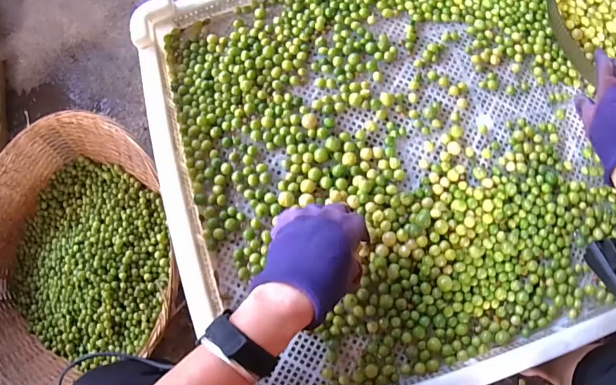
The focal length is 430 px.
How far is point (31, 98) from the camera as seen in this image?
0.987 metres

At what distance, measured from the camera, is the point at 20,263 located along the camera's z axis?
31.77 inches

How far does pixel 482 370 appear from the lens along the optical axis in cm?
40.9

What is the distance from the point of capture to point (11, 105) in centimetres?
98.0

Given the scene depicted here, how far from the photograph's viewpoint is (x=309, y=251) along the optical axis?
0.369 metres

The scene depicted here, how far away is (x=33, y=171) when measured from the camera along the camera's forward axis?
0.811m

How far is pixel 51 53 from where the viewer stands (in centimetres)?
100.2

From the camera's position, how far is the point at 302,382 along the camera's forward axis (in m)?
0.450
